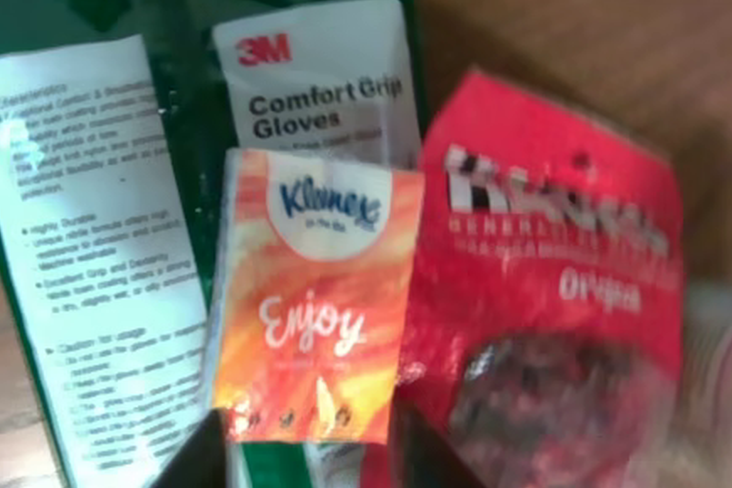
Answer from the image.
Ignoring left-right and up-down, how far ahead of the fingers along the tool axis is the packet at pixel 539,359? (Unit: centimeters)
5.6

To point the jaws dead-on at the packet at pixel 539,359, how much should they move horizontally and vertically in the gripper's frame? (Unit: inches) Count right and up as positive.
[2.6, -0.8]

